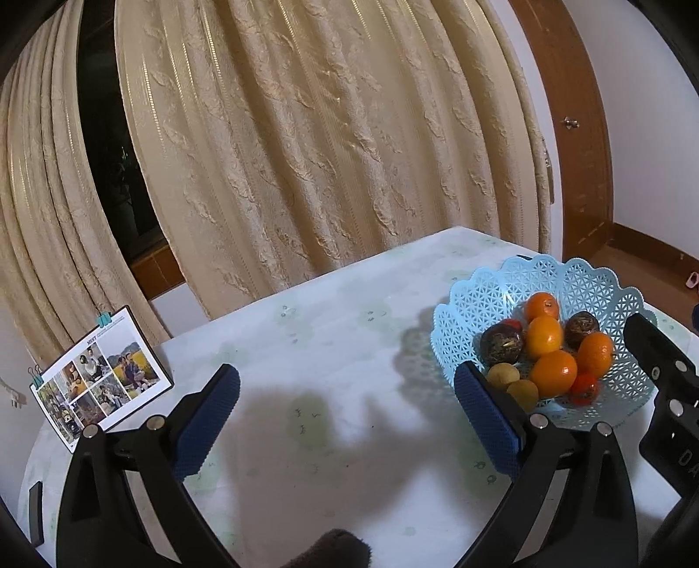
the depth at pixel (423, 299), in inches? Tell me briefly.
Pixel (423, 299) has a depth from the camera of 13.5 inches.
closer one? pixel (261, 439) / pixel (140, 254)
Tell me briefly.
Out of pixel (261, 439) and pixel (140, 254), closest to the camera is pixel (261, 439).
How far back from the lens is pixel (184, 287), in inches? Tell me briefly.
The z-distance from the camera to pixel (184, 287) is 26.0 inches.
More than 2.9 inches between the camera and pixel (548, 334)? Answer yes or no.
yes
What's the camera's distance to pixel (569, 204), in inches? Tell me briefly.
The camera is separated from pixel (569, 204) by 41.3 inches.
